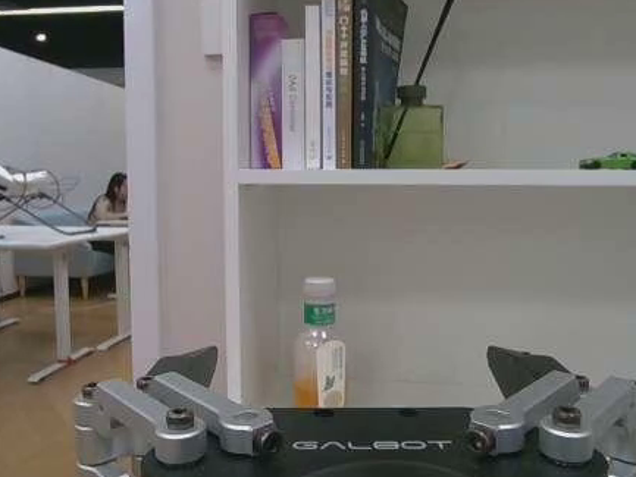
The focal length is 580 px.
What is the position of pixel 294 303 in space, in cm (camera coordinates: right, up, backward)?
(-3.9, -10.8, -97.0)

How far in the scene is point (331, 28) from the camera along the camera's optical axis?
2.397ft

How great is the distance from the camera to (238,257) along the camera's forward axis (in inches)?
28.57

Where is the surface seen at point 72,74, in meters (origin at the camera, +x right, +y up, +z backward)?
(-2.315, 1.555, -5.429)

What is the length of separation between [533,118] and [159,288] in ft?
2.210

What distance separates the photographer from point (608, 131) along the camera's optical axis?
873 mm

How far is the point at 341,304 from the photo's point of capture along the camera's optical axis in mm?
955

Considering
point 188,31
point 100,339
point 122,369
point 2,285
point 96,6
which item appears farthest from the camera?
point 96,6

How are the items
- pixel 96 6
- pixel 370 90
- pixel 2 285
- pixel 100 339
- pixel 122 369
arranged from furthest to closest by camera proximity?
pixel 96 6
pixel 2 285
pixel 100 339
pixel 122 369
pixel 370 90

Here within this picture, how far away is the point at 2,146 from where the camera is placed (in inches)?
182.42

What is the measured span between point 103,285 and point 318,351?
17.080 ft

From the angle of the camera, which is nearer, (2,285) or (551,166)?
(551,166)

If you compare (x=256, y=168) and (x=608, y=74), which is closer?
(x=256, y=168)

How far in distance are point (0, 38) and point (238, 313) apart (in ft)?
20.833

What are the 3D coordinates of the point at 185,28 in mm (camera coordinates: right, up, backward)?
(-220, 350, -955)

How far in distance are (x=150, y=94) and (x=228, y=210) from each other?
360 millimetres

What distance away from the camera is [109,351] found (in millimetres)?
3563

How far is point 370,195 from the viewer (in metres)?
0.934

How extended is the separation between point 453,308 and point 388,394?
0.560 feet

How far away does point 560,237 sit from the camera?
901mm

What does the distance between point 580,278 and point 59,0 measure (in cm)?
623.5

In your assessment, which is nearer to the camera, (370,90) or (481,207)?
(370,90)

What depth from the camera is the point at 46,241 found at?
10.394 ft
